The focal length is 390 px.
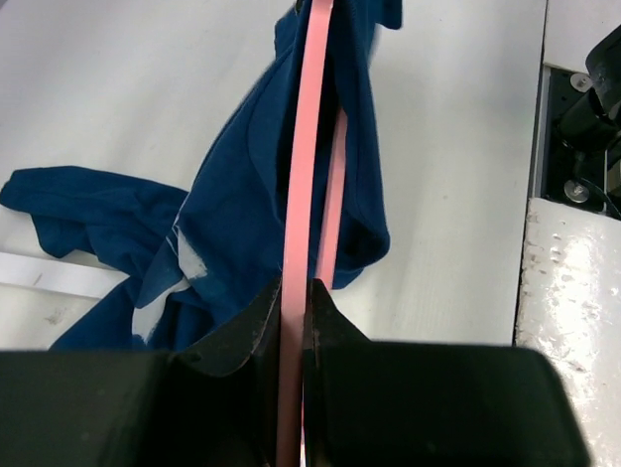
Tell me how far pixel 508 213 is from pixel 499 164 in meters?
0.06

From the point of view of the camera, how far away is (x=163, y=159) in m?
0.44

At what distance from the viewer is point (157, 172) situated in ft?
1.41

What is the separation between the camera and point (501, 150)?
469 millimetres

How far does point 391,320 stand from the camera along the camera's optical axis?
388 mm

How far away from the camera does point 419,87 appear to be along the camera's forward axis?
0.49 metres

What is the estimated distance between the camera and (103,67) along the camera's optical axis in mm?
477

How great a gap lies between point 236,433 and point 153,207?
1.205 feet

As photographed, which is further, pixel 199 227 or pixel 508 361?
pixel 199 227

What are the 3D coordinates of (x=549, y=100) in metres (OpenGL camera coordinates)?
(0.306, 0.170, -0.497)

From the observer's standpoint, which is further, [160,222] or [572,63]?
[572,63]

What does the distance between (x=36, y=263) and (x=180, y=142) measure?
7.57 inches

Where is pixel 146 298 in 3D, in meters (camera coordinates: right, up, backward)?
(-0.139, -0.055, -0.325)

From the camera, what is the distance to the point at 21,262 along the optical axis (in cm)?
36.8

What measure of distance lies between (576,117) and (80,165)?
56.6 centimetres

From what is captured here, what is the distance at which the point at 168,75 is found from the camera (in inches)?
18.86

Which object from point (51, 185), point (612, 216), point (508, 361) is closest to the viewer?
point (508, 361)

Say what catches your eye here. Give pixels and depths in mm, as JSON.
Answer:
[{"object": "shirt", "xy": [234, 226], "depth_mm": 313}]
